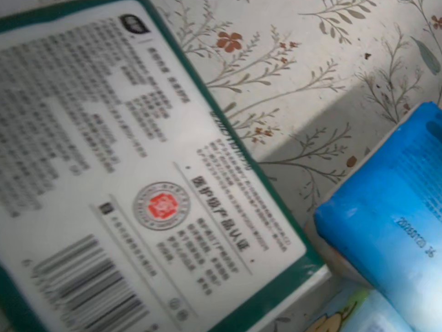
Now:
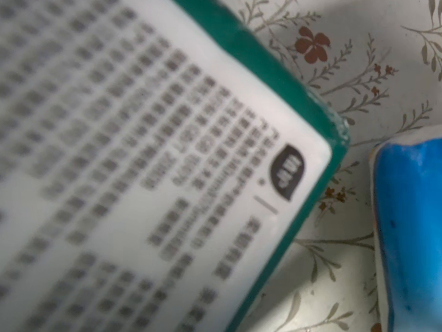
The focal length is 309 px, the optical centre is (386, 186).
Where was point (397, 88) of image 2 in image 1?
[302, 55]
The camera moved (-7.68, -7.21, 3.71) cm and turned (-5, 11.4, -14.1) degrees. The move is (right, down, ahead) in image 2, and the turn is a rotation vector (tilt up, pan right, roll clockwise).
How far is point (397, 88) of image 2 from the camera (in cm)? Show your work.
Same point in image 1: (302, 55)
Lens distortion: small, but non-square pixels can throw off triangulation
Depth: about 15.0 cm
